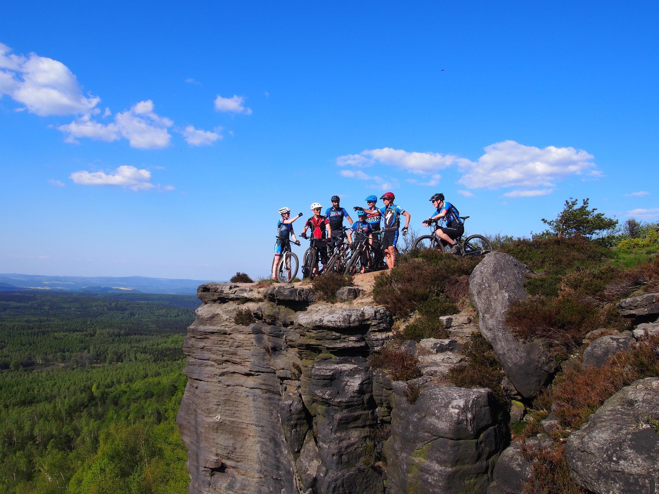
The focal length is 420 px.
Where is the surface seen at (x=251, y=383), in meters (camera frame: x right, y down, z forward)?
(-2.99, 5.20, 15.85)

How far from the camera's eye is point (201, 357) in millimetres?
17188

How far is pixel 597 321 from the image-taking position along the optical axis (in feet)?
30.8

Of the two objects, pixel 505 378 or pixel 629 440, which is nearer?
pixel 629 440

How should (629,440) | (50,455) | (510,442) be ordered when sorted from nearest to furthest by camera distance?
(629,440) < (510,442) < (50,455)

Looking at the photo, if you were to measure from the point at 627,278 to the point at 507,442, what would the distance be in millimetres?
4754

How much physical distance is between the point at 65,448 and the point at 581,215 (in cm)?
6703

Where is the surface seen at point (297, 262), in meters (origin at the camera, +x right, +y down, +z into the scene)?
(-1.26, 0.62, 16.47)

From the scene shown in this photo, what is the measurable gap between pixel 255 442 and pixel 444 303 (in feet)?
30.6

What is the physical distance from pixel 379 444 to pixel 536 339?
202 inches

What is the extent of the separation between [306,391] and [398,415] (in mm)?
3423

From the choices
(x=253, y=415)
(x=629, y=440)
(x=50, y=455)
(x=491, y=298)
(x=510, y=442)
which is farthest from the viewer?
(x=50, y=455)

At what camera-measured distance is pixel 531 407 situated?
32.2 feet

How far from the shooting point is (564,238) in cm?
1355

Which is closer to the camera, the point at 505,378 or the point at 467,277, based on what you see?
the point at 505,378

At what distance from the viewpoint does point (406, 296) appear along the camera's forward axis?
1275 centimetres

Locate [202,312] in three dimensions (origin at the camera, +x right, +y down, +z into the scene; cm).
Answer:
(-527, 270, 1725)

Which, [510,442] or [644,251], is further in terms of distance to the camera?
[644,251]

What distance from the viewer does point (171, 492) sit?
3044 cm

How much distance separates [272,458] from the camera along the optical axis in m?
15.6

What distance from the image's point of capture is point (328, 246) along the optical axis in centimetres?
1655

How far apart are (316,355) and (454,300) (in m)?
4.55

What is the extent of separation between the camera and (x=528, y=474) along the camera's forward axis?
26.1 ft
